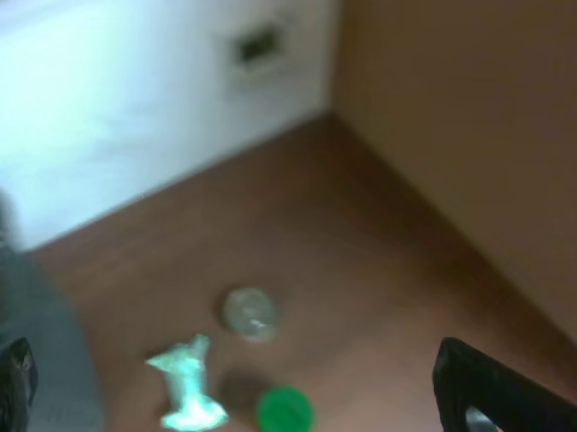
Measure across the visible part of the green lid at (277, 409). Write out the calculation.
True size ≈ 6.4 cm
Edges: (257, 409), (311, 409)
Size in the image = 311 − 257 = 54 px
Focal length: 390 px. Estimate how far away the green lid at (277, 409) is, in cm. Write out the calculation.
Distance from the camera = focal length × true size / size in the image = 390 × 6.4 / 54 = 46.2 cm
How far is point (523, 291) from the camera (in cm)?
58.7
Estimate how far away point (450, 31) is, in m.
0.499
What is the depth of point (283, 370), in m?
0.561
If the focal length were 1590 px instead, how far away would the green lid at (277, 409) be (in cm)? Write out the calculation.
Distance from the camera = focal length × true size / size in the image = 1590 × 6.4 / 54 = 188.4 cm
